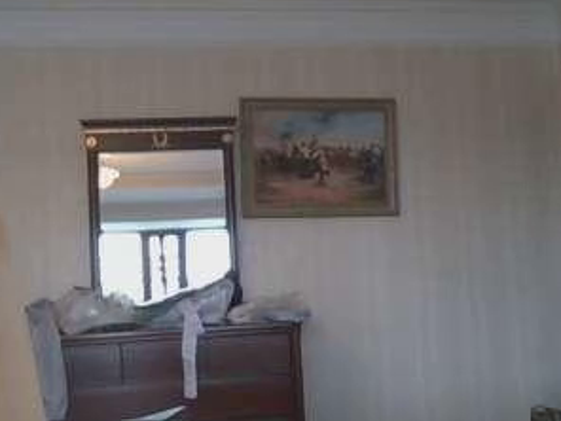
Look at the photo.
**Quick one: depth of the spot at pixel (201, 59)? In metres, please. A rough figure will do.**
It's roughly 3.86 m from the lens.

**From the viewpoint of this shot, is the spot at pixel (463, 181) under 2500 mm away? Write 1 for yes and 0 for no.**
0

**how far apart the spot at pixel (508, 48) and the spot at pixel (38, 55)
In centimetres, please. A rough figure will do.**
Somewhere around 245 cm.

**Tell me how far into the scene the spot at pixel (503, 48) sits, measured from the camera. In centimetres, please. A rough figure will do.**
The camera is 405 cm from the spot at pixel (503, 48).

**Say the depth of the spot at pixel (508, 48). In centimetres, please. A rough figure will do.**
Roughly 405 cm from the viewpoint.

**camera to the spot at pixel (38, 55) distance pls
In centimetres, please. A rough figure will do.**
About 377 cm.

